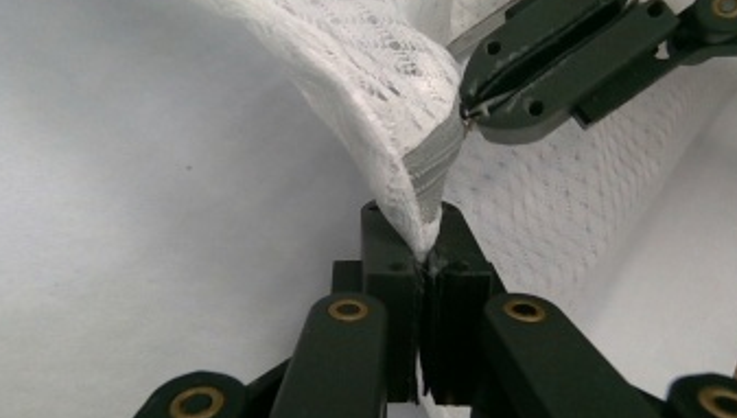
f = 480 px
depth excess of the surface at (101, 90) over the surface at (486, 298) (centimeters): 3.1
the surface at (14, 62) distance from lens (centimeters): 10.4
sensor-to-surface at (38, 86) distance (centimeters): 10.4
